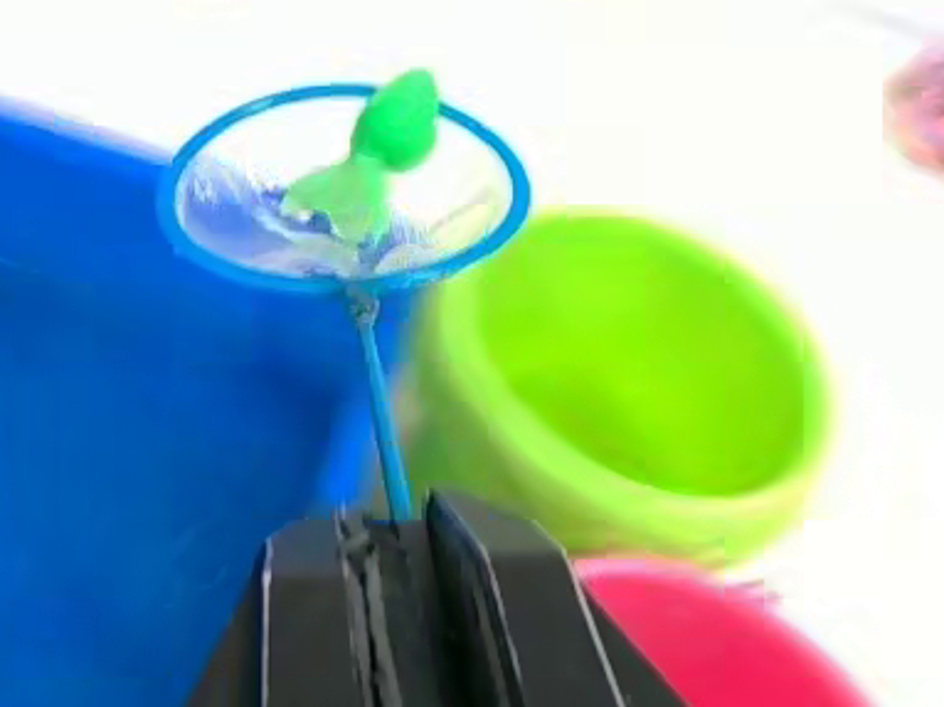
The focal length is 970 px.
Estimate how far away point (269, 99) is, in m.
0.21
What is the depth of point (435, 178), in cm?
18.9
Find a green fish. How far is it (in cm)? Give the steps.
Location: (398, 121)
Edge pixels: (328, 219), (438, 99)
Apparent size = sqrt((438 - 328)^2 + (219 - 99)^2) = 163 px
Physical size ≈ 3.4 cm
Distance from the camera = focal length * physical size / apparent size = 970 * 3.4 / 163 = 20.2 cm
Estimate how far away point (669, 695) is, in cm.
6.5
